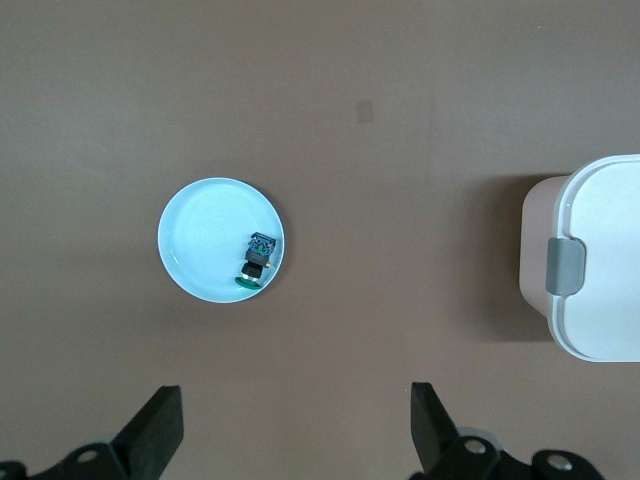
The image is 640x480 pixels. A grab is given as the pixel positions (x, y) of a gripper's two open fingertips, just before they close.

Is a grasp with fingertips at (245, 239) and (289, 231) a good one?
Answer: Yes

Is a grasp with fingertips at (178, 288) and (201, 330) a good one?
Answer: No

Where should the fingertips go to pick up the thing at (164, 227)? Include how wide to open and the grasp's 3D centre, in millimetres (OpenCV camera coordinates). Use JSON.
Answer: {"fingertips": [[236, 261], [258, 298]], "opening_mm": 65, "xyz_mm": [-113, 54, 578]}

